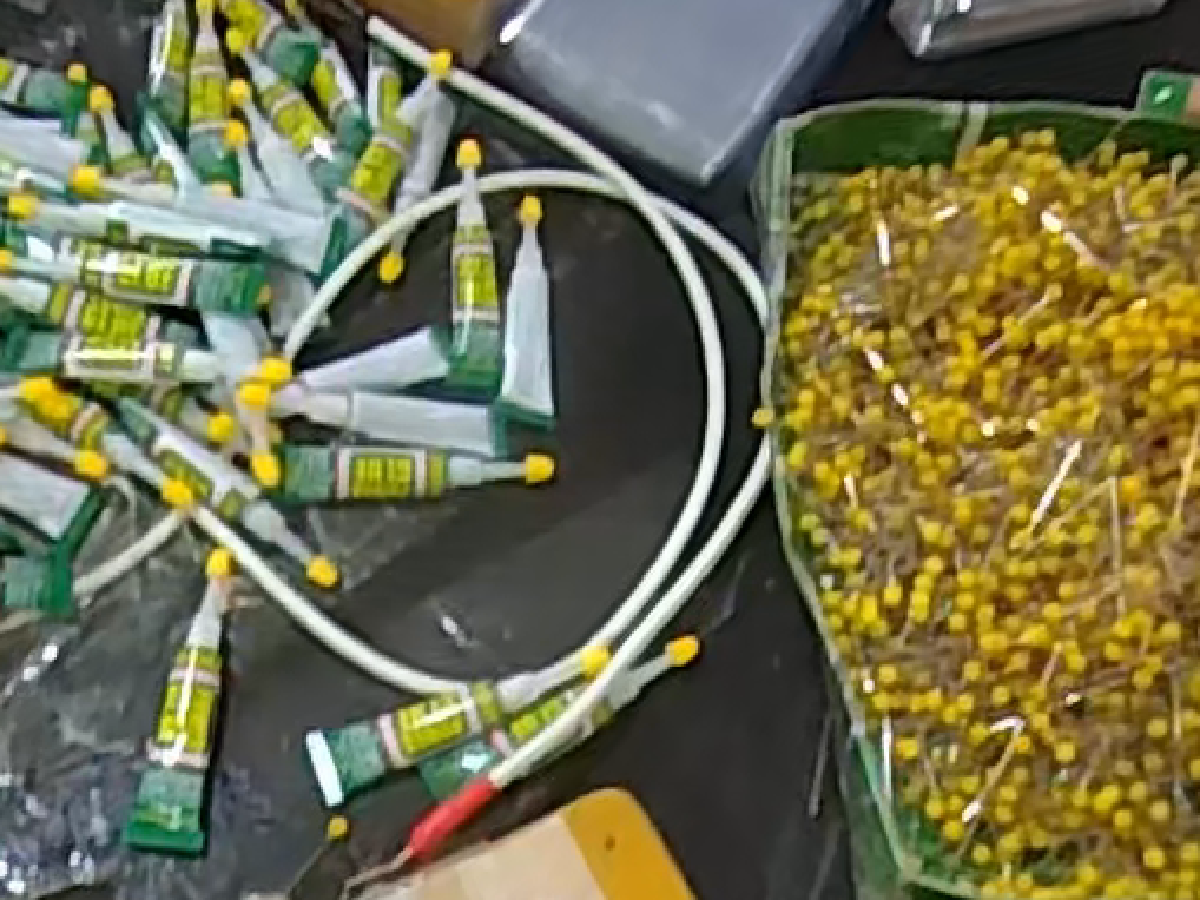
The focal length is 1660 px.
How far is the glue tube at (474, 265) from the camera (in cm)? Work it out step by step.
Endpoints: (477, 140), (474, 390)
Real size ≈ 8.1 cm
Size in pixels = √((477 − 474)² + (390 − 140)²) = 250 px
Distance = focal length × real size / size in pixels = 1660 × 8.1 / 250 = 53.8 cm
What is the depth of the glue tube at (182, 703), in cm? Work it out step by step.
Endpoints: (213, 549), (180, 854)
Real size ≈ 8.5 cm
Size in pixels = √((213 − 180)² + (854 − 549)²) = 307 px
Distance = focal length × real size / size in pixels = 1660 × 8.5 / 307 = 46.0 cm
